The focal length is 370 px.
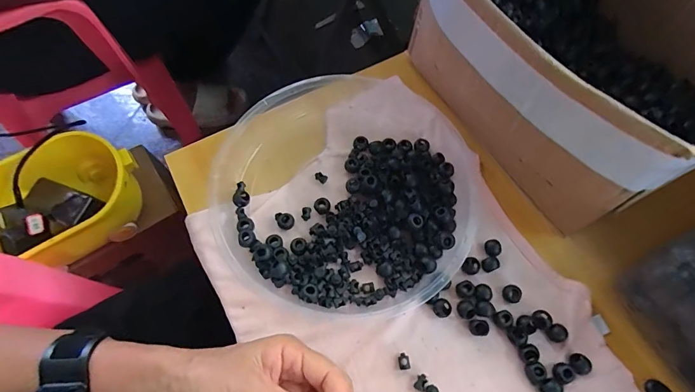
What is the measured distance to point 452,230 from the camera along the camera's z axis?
33.8 cm

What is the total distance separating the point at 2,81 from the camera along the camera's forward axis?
2.059 feet

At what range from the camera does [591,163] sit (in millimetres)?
277

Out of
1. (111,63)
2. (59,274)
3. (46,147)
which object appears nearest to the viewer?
(59,274)

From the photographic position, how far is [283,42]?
3.891ft

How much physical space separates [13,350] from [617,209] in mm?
488

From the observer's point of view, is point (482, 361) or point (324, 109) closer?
point (482, 361)

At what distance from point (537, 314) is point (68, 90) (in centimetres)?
82.7

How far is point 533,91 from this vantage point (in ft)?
0.898

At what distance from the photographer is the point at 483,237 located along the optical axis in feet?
1.131

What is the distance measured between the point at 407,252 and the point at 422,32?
23.1 centimetres

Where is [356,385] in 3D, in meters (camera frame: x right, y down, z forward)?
(0.007, 0.151, 0.295)

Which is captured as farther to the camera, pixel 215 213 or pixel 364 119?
pixel 364 119

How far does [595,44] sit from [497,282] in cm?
27.5

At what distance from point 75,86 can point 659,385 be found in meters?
0.918

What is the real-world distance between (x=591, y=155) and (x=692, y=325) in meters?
0.135

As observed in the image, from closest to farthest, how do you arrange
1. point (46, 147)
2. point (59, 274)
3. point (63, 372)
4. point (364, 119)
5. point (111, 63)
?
1. point (63, 372)
2. point (364, 119)
3. point (59, 274)
4. point (46, 147)
5. point (111, 63)

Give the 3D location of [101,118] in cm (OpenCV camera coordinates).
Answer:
(-69.4, -21.9, 104.4)

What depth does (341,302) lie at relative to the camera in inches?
12.55

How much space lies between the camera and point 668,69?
1.264 feet

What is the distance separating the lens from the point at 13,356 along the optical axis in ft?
0.934

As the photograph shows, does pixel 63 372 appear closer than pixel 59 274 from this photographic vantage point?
Yes

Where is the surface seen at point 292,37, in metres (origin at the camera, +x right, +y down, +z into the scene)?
(-0.176, -0.506, 1.187)
